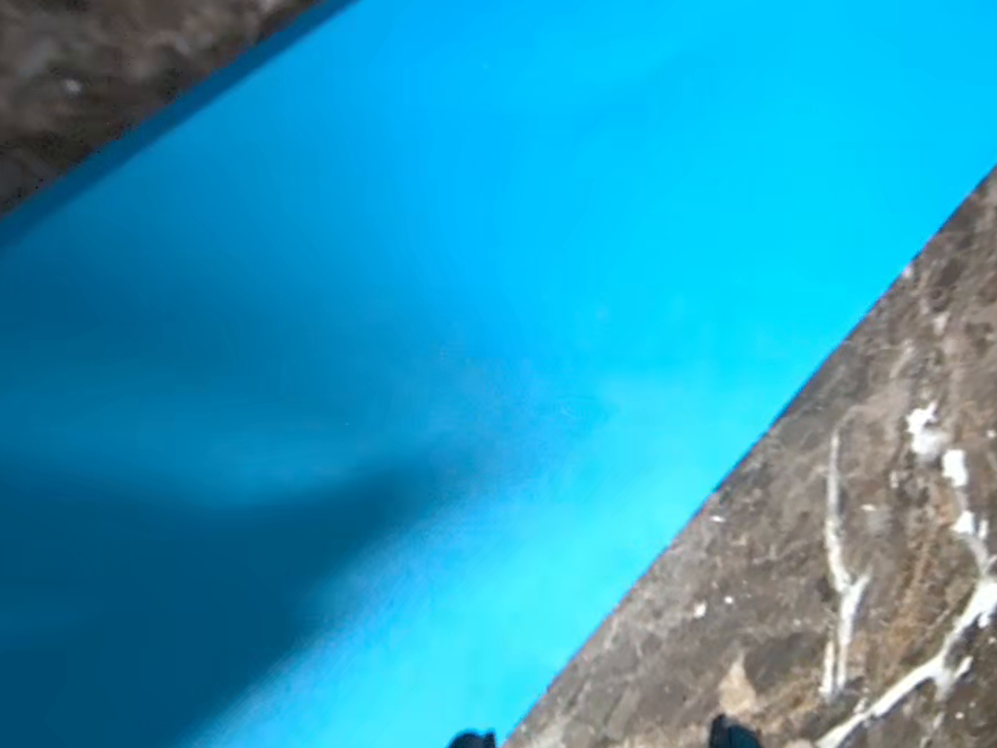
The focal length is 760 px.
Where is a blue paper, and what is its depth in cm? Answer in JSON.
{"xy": [214, 498], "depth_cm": 10.8}
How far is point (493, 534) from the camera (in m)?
0.13
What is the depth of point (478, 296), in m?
0.12
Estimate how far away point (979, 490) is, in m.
0.22
